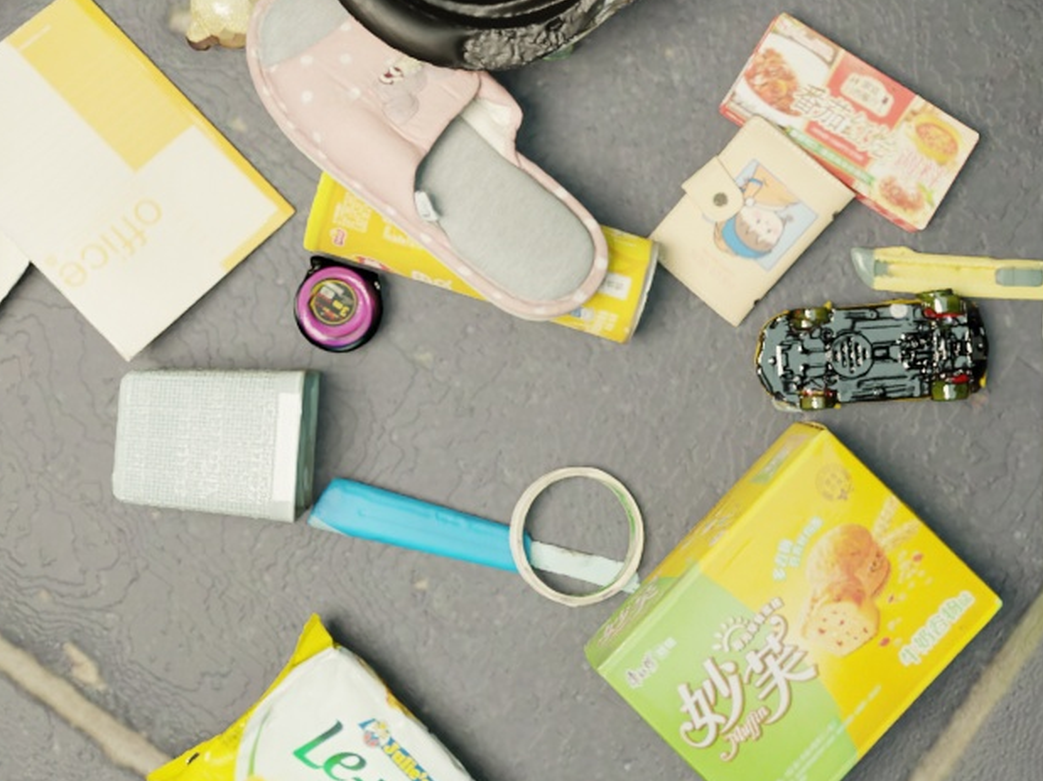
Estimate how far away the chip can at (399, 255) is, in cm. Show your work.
Edges: (312, 203), (648, 295)
Real size across the view ≈ 21.9 cm
Size in the image = sqrt((648 - 312)^2 + (295 - 203)^2) = 348 px
Focal length ≈ 1550 px
Distance from the camera = focal length * real size / size in the image = 1550 * 21.9 / 348 = 97.5 cm
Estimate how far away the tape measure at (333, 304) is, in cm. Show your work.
Edges: (331, 258), (332, 353)
Real size across the view ≈ 6.0 cm
Size in the image = sqrt((332 - 331)^2 + (353 - 258)^2) = 95 px
Distance from the camera = focal length * real size / size in the image = 1550 * 6.0 / 95 = 97.9 cm
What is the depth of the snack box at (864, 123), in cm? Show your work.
Edges: (747, 60), (950, 188)
Real size across the view ≈ 15.6 cm
Size in the image = sqrt((950 - 747)^2 + (188 - 60)^2) = 240 px
Distance from the camera = focal length * real size / size in the image = 1550 * 15.6 / 240 = 100.8 cm
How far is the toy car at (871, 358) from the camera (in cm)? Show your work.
Edges: (754, 359), (986, 343)
Real size across the view ≈ 15.0 cm
Size in the image = sqrt((986 - 754)^2 + (359 - 343)^2) = 233 px
Distance from the camera = focal length * real size / size in the image = 1550 * 15.0 / 233 = 99.8 cm
